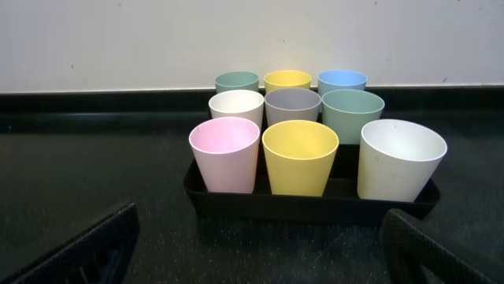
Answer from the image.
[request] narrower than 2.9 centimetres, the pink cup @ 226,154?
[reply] no
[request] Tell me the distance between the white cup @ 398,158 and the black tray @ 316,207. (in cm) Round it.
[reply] around 9 centimetres
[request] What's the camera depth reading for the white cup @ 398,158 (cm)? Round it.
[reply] around 23 centimetres
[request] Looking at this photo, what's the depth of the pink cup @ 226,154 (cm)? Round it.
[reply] around 25 centimetres
